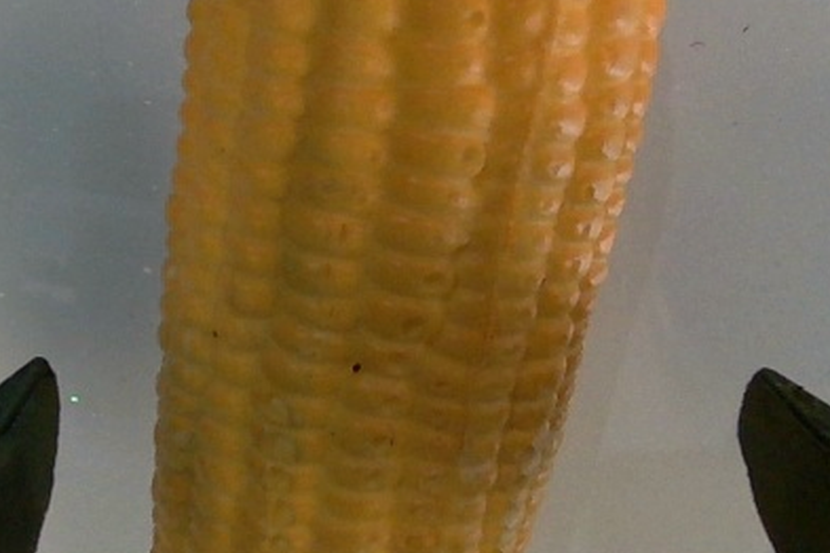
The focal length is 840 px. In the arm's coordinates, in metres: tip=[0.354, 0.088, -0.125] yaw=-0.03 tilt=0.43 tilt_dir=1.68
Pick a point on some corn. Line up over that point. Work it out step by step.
Corn: at (393, 241)
Where the gripper would land: (396, 394)
Gap right in the picture ≈ -0.002 m
Gap up in the picture ≈ 0.021 m
Picture right, in the arm's axes = (cos(yaw), sin(yaw)) = (cos(-0.03), sin(-0.03)) = (1.000, -0.030)
Picture up, in the arm's axes = (-sin(yaw), cos(yaw)) = (0.030, 1.000)
Move = gap right × picture right + gap up × picture up = -0.002 × (1.000, -0.030) + 0.021 × (0.030, 1.000) = (-0.001, 0.021) m
New position = tip + move = (0.354, 0.088) + (-0.001, 0.021) = (0.353, 0.109) m
Length of the move = √((-0.001)² + 0.021²) = 0.021 m
Lined up before moving (within 0.02 m)? 0.021 ≥ 0.02, so no
